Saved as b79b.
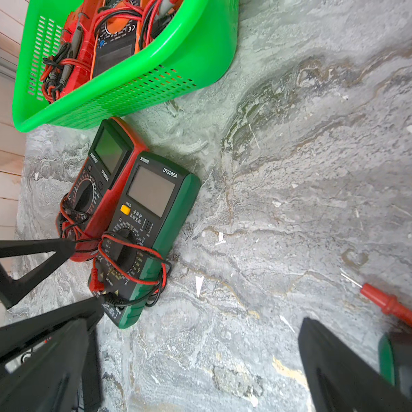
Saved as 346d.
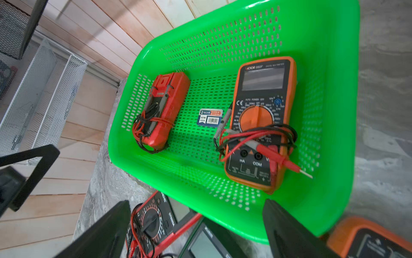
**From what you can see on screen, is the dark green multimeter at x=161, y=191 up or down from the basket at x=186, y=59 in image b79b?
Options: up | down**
down

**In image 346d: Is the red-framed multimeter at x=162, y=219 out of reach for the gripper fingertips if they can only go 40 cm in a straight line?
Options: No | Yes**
No

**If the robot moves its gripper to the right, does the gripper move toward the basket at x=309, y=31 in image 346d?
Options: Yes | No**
Yes

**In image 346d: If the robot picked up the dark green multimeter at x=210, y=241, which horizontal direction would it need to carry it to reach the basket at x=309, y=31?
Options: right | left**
right

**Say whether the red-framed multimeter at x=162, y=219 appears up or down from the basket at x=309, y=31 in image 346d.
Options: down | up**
down

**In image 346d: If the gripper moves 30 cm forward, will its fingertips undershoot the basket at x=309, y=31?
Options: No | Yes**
No

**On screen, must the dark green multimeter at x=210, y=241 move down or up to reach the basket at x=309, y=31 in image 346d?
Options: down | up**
up

